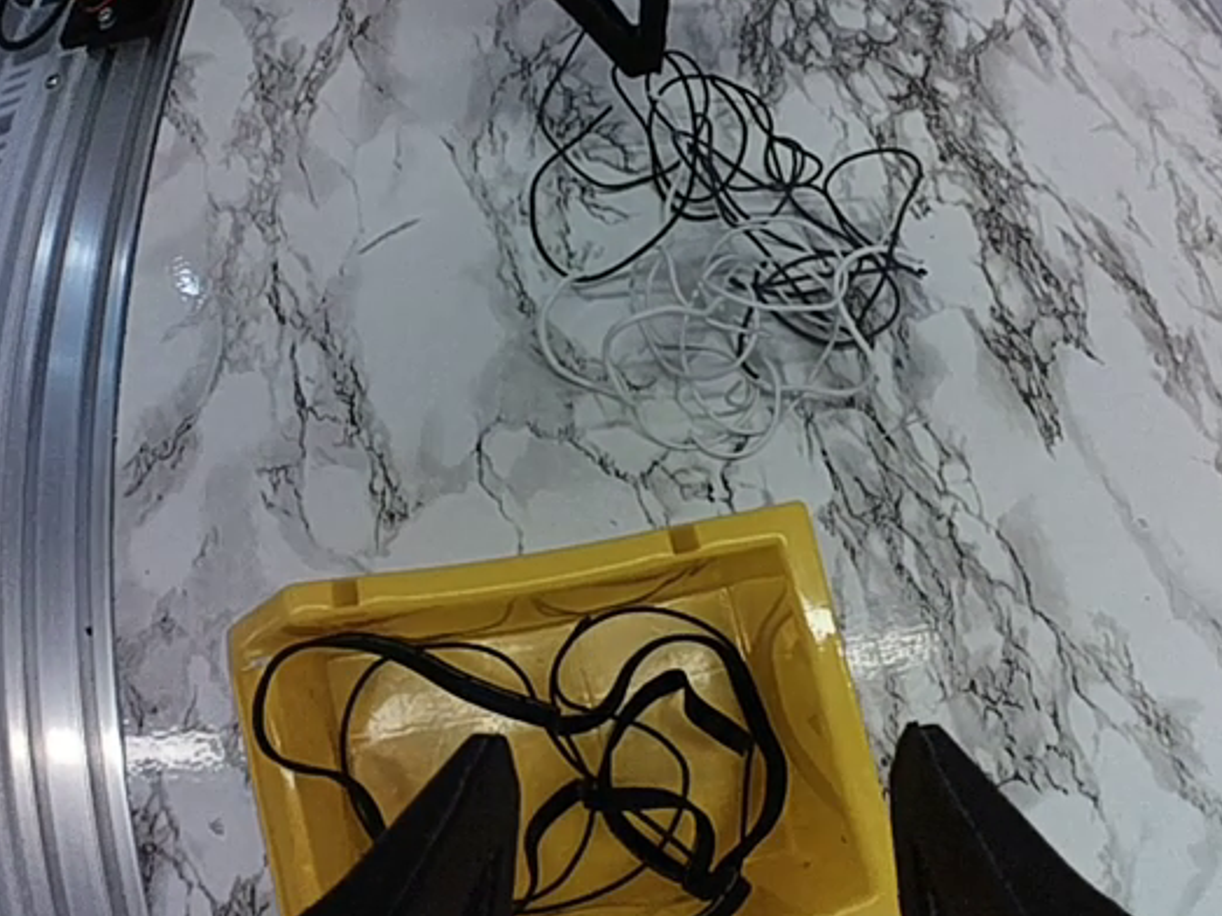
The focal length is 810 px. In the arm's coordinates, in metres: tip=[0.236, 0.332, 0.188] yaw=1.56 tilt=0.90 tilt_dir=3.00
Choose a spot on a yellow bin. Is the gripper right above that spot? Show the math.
Yellow bin: pixel (769, 557)
Spot straight below the gripper: (621, 740)
Gap right in the picture ≈ 0.035 m
Gap up in the picture ≈ 0.051 m
Picture right, in the arm's axes = (cos(yaw), sin(yaw)) = (cos(1.56), sin(1.56)) = (0.011, 1.000)
Picture up, in the arm's axes = (-sin(yaw), cos(yaw)) = (-1.000, 0.011)
Move = gap right · picture right + gap up · picture up = 0.035 · (0.011, 1.000) + 0.051 · (-1.000, 0.011) = (-0.051, 0.036) m
Goal = tip + move = (0.236, 0.332) + (-0.051, 0.036) = (0.185, 0.368) m
Length of the move = √((-0.051)² + 0.036²) = 0.062 m
Lined up (within 0.02 m)? 0.062 ≥ 0.02, so no
